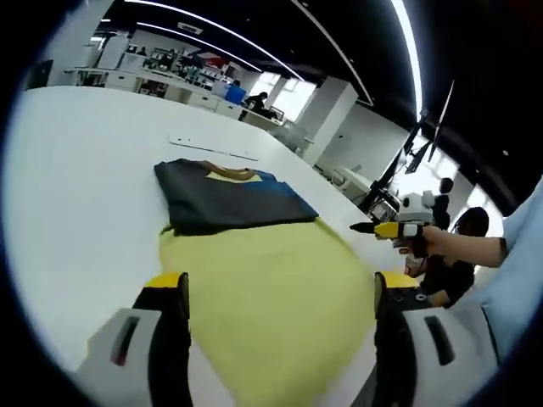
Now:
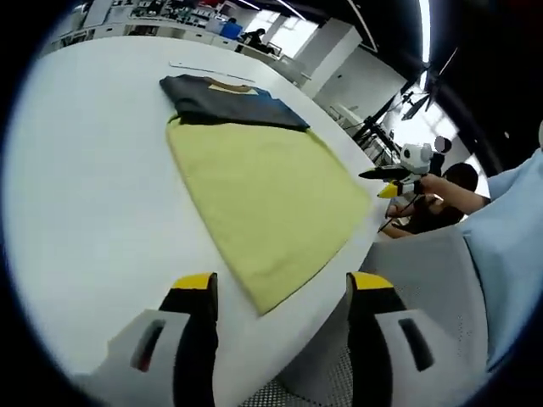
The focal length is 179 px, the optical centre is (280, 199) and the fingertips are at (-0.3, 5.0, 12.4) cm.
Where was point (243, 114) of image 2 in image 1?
[245, 214]
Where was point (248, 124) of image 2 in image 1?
[251, 226]
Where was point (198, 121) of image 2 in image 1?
[195, 232]
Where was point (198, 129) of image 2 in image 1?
[195, 242]
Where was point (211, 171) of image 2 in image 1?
[213, 304]
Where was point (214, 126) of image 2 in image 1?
[213, 236]
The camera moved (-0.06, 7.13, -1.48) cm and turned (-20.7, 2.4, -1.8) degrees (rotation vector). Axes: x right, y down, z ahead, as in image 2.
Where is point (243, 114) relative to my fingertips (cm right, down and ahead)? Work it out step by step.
In image 1: (245, 214)
Lens distortion: too large to triangulate
Depth by eye: about 28.5 cm
Right of the camera: about -6.5 cm
Down from the camera: about -15.0 cm
From the fingertips = (right, down, depth) - fingertips = (-6.5, -15.0, 28.5) - (-0.3, 5.0, 12.4) = (-6.2, -20.0, 16.1) cm
Between the fingers? no
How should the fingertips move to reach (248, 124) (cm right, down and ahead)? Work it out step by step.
In image 1: (251, 226)
Lens distortion: too large to triangulate
Depth by eye: about 28.6 cm
Right of the camera: about -5.5 cm
Down from the camera: about -12.9 cm
From the fingertips = (right, down, depth) - fingertips = (-5.5, -12.9, 28.6) - (-0.3, 5.0, 12.4) = (-5.2, -17.9, 16.2) cm
Between the fingers? no
